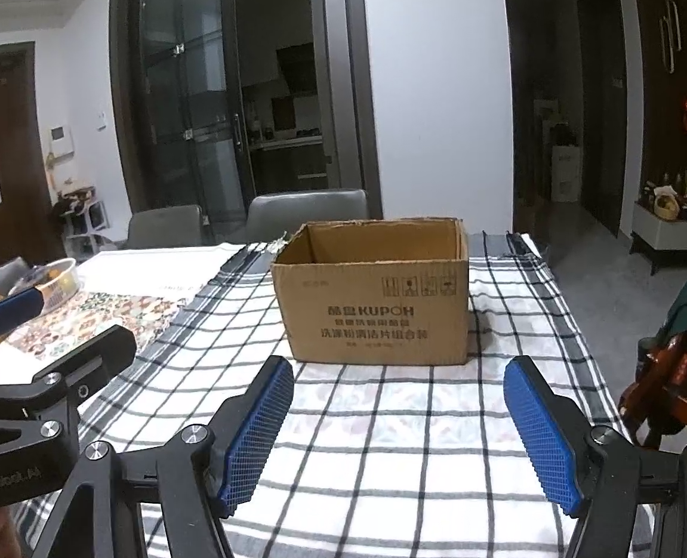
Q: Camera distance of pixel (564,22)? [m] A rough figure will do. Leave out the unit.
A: 2.5
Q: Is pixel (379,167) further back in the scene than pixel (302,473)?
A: Yes
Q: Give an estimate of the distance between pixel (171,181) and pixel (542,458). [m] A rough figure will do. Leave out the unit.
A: 2.3
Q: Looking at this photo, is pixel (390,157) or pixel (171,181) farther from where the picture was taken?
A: pixel (171,181)
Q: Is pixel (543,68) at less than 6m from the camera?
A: Yes
